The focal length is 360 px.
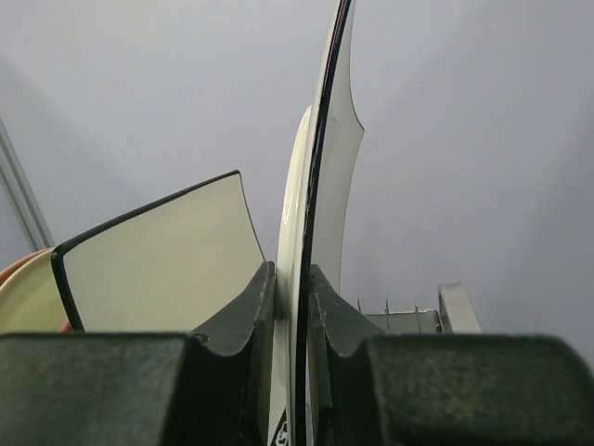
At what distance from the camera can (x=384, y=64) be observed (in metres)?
0.54

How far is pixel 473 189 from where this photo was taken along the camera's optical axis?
566mm

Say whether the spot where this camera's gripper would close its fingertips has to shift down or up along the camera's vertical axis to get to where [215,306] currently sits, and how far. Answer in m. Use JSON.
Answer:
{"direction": "down", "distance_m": 0.043}

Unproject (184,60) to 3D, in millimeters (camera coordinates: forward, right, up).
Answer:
(596, -189, 274)

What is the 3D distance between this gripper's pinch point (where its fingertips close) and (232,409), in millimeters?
96

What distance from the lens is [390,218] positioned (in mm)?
607

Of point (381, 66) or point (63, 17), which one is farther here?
point (63, 17)

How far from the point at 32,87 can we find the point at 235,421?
82.5 cm

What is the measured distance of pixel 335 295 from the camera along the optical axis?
0.346ft

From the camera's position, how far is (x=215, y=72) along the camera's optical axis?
0.59m

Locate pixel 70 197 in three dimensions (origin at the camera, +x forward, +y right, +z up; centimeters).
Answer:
(72.3, -46.1, 5.8)

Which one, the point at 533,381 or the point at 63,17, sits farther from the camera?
the point at 63,17

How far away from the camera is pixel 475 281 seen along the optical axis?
2.011 feet

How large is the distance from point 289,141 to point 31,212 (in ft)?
1.80

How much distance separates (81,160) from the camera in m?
0.69

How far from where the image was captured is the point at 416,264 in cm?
62.4

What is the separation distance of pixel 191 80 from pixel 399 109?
344 millimetres

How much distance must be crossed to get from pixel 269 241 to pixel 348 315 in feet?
1.90

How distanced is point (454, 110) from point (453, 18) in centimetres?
12.5

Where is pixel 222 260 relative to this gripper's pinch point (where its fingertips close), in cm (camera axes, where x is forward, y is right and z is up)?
(15.4, -6.2, -0.9)

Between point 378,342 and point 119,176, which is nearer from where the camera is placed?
point 378,342

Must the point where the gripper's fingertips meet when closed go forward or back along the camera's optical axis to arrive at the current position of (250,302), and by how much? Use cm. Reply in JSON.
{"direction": "back", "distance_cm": 5.0}

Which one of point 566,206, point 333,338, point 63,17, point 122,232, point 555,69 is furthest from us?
point 63,17

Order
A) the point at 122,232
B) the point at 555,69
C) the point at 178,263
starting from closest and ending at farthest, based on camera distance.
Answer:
1. the point at 122,232
2. the point at 178,263
3. the point at 555,69

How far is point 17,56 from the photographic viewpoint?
0.65 meters

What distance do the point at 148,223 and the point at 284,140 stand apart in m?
0.41

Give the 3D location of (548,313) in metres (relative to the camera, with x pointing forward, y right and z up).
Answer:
(0.605, 0.424, -0.147)
